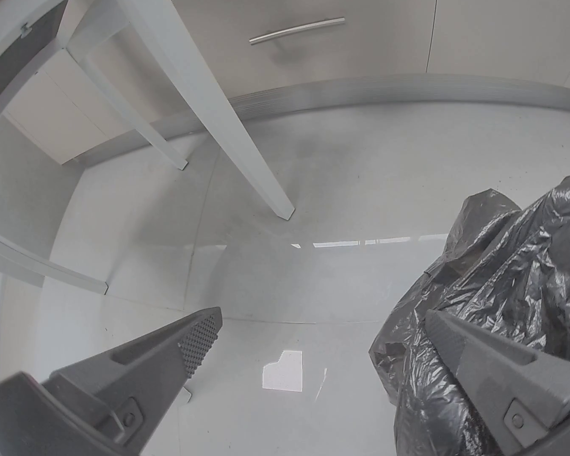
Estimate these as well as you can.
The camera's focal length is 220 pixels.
Query: Estimate depth: the point at <333, 342>. [cm] Return JSON.
Result: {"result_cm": 29.4}
Query: distance camera the point at <424, 202>
[cm] Return JSON.
Result: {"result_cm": 32.5}
Query: If you stretched a string from the point at <388, 52> straight to the point at <424, 202>, how long would it be? [cm] Return JSON.
Result: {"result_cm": 27.5}
Query: Compared with the point at <248, 371>, is the point at <185, 218> closer to the camera? Return JSON.
Result: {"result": false}
Query: From the camera, how far is the point at <167, 103>? [cm] Return JSON.
Result: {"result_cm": 42.8}
Query: Can you tell if the point at <388, 52> is more than 64 centimeters away from the camera? Return JSON.
Result: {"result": false}
Query: the camera and the point at <381, 193> more than 20 centimeters apart? Return JSON.
Result: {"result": true}
Query: Can you measure the point at <381, 193> to the point at <333, 342>? [cm] Return JSON.
Result: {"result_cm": 25.6}
